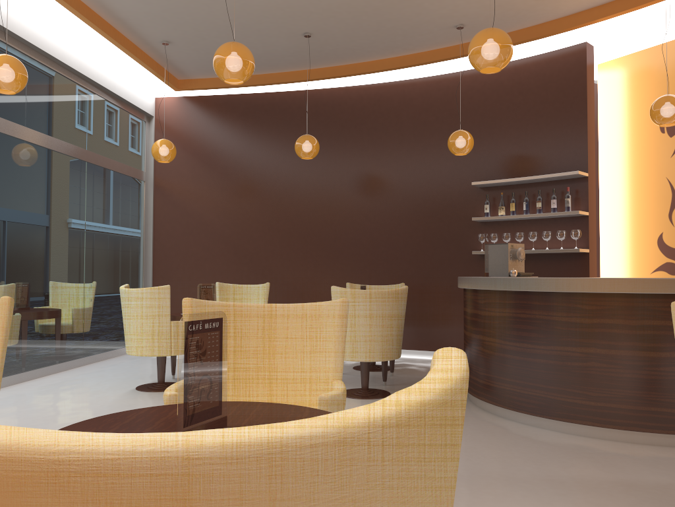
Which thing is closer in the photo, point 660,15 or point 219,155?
point 660,15

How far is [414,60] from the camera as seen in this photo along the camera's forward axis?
7628 millimetres

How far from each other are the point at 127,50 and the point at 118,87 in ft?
2.54

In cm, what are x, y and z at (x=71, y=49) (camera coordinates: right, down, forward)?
(-307, -235, 675)

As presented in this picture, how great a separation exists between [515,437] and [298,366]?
2.13 metres

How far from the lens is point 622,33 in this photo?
22.0 ft

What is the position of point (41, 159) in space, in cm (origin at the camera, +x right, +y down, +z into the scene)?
(-321, -102, 635)

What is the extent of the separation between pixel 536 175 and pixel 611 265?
4.84ft

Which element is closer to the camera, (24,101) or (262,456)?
(262,456)

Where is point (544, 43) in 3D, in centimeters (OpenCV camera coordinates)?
(248, -250, 699)

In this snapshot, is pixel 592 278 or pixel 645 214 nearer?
pixel 592 278

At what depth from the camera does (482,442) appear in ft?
12.8

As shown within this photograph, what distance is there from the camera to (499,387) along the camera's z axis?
457 cm

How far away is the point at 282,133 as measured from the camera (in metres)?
8.56

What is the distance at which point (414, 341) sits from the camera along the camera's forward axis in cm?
789

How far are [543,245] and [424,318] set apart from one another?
71.9 inches

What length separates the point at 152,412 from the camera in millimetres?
1867

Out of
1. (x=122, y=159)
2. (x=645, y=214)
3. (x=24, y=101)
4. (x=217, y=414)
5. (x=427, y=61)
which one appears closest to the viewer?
(x=217, y=414)

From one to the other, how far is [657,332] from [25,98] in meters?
6.18

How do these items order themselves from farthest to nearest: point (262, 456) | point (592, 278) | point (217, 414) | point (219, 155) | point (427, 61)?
point (219, 155) → point (427, 61) → point (592, 278) → point (217, 414) → point (262, 456)

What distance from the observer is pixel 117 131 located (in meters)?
7.94

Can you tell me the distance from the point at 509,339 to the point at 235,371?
257 centimetres

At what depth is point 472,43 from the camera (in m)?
3.91
